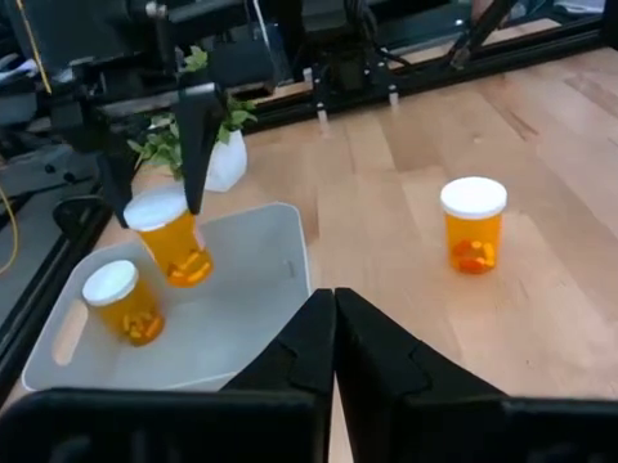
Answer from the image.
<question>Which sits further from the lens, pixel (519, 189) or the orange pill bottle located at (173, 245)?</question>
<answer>I'd go with pixel (519, 189).</answer>
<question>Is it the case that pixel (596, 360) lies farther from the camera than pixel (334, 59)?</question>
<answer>No</answer>
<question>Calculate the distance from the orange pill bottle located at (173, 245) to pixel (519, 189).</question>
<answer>Around 32.2 cm.</answer>
